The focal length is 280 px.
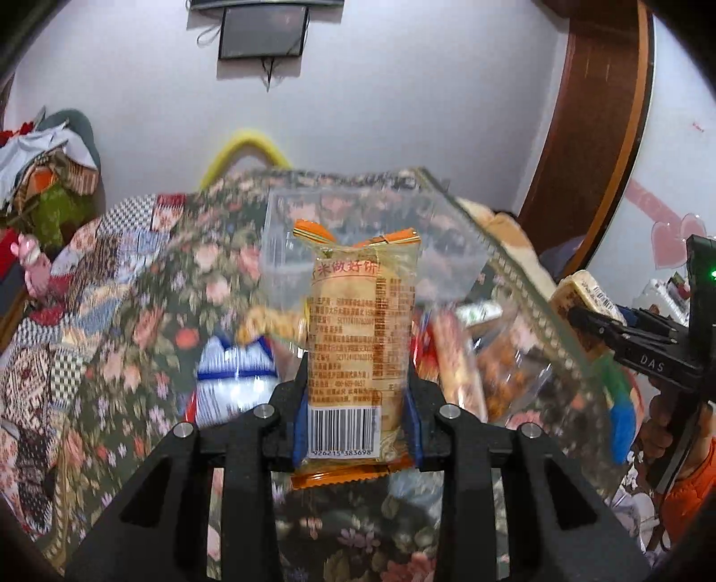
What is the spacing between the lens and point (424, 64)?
1.128 m

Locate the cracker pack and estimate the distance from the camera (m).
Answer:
(358,354), 0.087 m

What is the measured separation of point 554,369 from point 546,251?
1.726 metres

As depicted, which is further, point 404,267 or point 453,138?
point 453,138

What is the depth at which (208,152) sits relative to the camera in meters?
1.136

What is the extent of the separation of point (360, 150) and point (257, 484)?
1.611m

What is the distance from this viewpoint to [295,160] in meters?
1.343

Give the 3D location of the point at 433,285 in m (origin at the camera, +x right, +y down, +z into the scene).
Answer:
(0.086, -0.005, 0.308)

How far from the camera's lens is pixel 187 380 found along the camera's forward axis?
22.2 centimetres

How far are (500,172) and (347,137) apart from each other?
49.78 inches

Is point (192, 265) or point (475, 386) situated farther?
point (192, 265)

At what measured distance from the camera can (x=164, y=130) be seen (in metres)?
0.951

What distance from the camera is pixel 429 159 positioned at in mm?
1588

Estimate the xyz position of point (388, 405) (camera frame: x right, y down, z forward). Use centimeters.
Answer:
(1.0, 3.9, 8.6)

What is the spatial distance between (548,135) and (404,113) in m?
1.273

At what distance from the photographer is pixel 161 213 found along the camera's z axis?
2.237ft

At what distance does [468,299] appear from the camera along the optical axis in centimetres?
34.5

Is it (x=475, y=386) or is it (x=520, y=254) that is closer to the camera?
(x=475, y=386)
